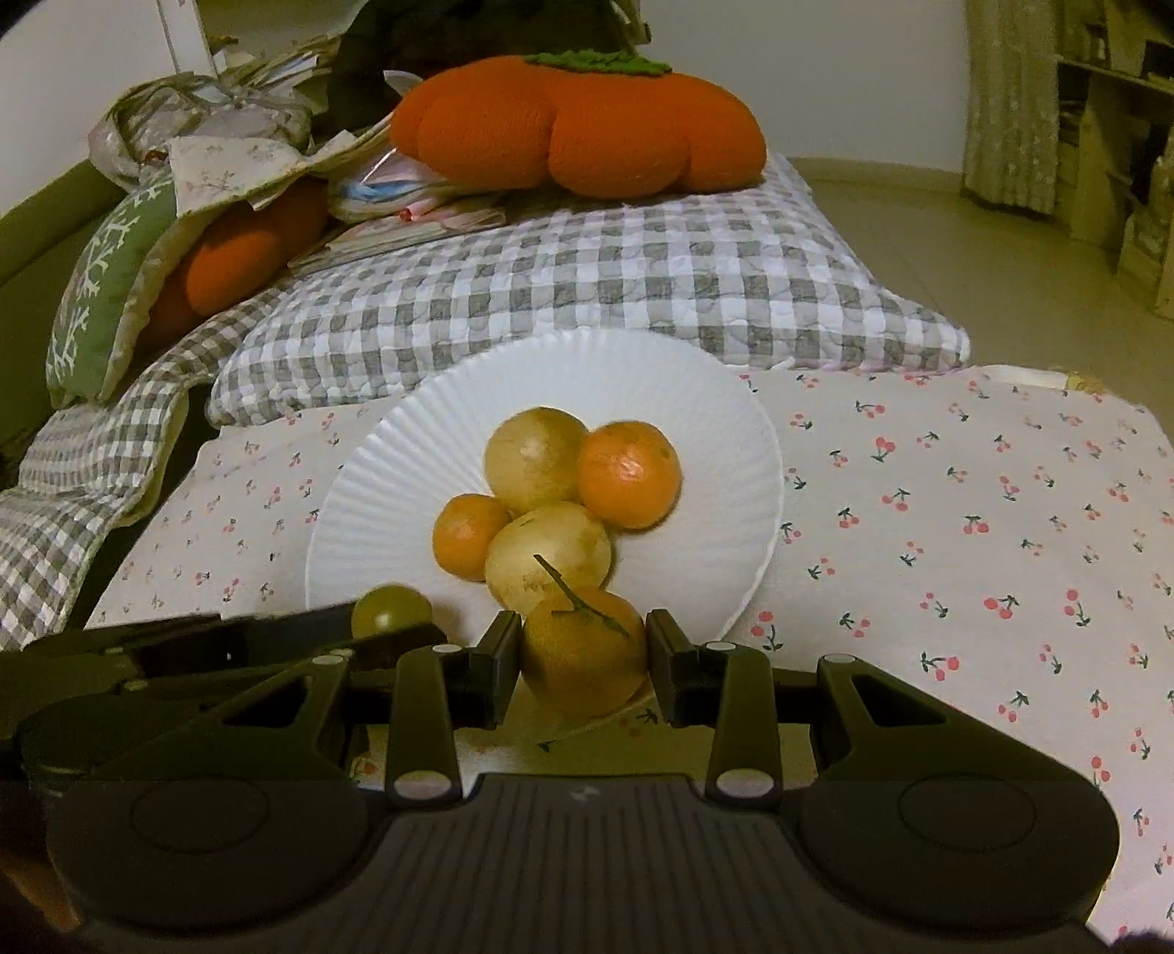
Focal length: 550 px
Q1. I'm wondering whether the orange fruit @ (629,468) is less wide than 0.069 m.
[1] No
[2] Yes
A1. [2] Yes

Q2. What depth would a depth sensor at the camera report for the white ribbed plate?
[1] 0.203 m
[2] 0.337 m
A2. [1] 0.203 m

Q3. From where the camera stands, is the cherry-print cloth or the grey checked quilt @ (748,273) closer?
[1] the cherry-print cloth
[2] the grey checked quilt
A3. [1] the cherry-print cloth

